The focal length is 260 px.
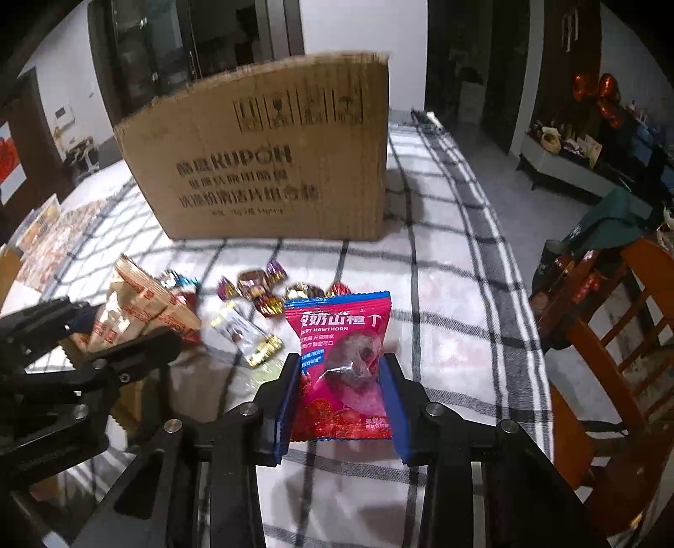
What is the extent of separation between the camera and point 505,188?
1.60 meters

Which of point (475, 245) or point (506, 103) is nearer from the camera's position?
point (475, 245)

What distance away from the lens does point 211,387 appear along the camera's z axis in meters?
0.15

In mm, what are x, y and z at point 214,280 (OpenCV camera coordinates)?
(-112, -9, 212)

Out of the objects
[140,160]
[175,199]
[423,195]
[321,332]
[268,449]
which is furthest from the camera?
[423,195]

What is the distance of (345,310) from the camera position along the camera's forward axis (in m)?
0.13

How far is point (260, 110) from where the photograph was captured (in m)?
0.13

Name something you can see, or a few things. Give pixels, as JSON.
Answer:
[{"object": "orange wooden chair", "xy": [623, 337]}]

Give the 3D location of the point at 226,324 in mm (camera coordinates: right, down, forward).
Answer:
(-84, 25, 174)

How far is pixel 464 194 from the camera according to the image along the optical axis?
0.27 metres

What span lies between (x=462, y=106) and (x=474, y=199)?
3.37 metres

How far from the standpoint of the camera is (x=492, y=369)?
149 millimetres

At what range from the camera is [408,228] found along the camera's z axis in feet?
0.77

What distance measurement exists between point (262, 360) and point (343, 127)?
6.25 inches

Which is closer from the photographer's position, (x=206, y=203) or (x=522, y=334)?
(x=522, y=334)

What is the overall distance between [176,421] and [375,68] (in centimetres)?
18.6

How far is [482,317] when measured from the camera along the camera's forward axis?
0.565 ft

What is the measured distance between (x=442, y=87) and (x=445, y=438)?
3.59 meters
